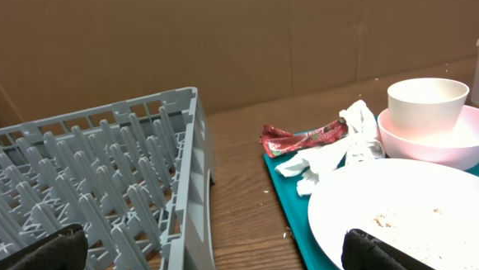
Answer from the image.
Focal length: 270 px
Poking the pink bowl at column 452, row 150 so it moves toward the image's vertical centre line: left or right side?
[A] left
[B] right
B
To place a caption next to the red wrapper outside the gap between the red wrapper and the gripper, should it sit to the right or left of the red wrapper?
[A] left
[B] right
B
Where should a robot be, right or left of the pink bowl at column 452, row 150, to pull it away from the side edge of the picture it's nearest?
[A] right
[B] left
B
